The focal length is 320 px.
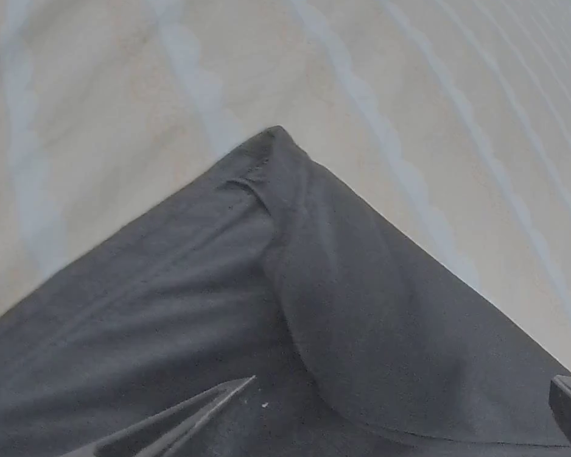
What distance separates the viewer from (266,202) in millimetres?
129

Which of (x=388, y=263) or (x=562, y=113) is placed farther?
(x=562, y=113)

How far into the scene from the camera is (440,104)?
0.180 meters

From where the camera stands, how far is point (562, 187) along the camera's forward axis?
0.651 ft

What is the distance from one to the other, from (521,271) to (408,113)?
0.124 m

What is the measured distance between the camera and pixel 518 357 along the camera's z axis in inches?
5.08

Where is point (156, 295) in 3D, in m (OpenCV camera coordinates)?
(-0.045, 0.022, 0.111)

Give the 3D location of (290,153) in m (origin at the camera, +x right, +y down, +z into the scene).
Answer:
(0.001, -0.032, 0.138)

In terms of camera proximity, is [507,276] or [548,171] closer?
[507,276]

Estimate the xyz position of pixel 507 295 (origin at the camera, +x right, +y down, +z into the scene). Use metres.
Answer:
(0.126, 0.041, 0.151)

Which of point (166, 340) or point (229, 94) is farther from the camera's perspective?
point (229, 94)

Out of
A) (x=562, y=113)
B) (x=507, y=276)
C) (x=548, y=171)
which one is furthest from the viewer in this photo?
(x=562, y=113)

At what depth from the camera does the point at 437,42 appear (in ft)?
0.664

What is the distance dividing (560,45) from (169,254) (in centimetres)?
56.1

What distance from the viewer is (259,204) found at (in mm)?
128

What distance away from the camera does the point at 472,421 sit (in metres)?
0.116

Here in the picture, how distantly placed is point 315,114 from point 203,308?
0.333 ft

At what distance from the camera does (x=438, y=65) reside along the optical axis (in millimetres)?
193

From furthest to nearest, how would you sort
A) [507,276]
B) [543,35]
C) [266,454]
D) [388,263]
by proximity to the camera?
[543,35] > [507,276] > [388,263] > [266,454]

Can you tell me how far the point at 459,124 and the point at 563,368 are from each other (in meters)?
0.181

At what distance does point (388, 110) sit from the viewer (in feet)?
0.547

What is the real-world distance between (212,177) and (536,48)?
1.332 ft

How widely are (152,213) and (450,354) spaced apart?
0.441 ft
